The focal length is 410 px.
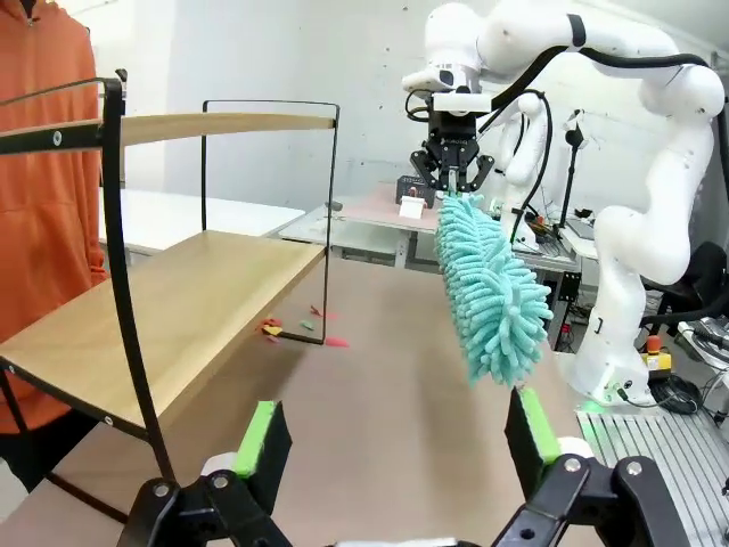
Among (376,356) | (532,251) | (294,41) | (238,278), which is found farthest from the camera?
(294,41)

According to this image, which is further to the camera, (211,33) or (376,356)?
(211,33)

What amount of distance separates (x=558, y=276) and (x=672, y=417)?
115.4cm

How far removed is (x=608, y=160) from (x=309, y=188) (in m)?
2.67

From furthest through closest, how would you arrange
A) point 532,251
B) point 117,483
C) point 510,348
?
point 532,251 > point 117,483 > point 510,348

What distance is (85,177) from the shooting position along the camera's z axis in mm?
630

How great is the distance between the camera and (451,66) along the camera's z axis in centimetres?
55.1

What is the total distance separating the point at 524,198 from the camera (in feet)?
5.87

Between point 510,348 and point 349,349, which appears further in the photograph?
point 349,349

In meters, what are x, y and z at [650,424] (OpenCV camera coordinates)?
(0.604, 0.306, 0.690)

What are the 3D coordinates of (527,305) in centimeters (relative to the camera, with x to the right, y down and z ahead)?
(12.8, 2.0, 30.9)

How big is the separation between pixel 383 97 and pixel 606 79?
6.388ft

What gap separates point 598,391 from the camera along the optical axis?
751 millimetres

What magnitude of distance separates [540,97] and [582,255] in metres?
0.75

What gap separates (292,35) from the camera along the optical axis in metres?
2.90

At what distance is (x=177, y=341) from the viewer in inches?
12.52

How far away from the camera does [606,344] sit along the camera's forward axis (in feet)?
2.41

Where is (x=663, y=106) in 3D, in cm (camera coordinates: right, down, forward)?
(57.8, -33.7, 60.1)

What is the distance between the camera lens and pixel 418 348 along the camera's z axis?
663 millimetres

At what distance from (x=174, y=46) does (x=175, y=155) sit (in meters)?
0.56

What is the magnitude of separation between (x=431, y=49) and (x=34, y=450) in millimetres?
898

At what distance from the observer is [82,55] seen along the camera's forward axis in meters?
0.53

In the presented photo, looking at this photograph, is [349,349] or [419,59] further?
[419,59]
